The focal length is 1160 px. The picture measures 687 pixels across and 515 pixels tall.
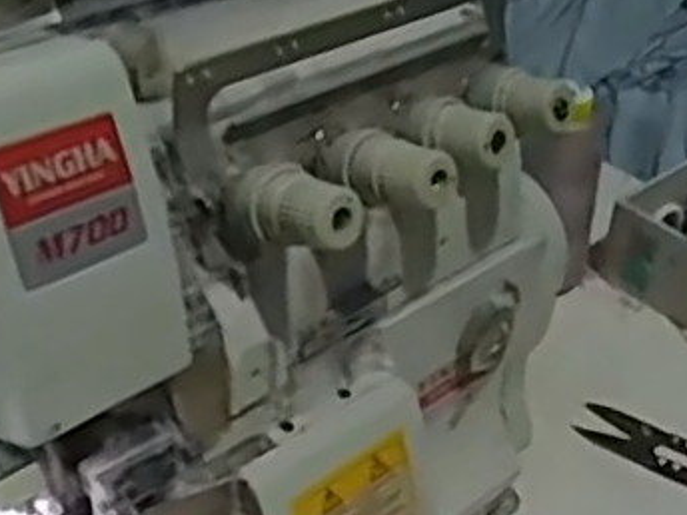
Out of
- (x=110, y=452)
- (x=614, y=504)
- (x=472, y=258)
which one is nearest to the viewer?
(x=110, y=452)

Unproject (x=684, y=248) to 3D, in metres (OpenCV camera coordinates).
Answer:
(0.177, -0.005, 0.587)

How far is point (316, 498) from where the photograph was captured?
0.371 m

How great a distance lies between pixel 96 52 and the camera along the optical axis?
0.276 meters

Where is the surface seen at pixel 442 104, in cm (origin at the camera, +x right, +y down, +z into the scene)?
(3.0, -4.7, 35.4)

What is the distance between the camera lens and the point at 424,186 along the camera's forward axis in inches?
12.46

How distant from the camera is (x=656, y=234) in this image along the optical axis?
0.595 metres

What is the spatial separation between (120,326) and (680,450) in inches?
12.77

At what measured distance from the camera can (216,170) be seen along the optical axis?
0.323 metres

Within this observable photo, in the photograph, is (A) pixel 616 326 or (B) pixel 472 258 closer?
(B) pixel 472 258

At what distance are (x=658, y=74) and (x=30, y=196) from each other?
6.173ft

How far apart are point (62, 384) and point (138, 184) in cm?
5.0

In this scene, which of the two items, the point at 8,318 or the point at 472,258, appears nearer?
the point at 8,318

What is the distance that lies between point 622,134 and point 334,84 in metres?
1.778

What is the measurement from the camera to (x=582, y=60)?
2058 millimetres

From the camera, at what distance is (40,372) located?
27.6cm

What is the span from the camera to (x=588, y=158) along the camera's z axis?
1.912 ft

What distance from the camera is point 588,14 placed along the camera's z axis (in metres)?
2.046

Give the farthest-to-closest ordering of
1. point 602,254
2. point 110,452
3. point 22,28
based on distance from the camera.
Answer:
1. point 602,254
2. point 110,452
3. point 22,28

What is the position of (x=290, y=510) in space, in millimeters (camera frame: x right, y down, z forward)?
(-16, 79, 364)

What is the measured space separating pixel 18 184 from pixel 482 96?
16.5cm

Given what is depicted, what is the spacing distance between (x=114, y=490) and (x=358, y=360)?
104 millimetres

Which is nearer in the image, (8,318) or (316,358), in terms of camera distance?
(8,318)
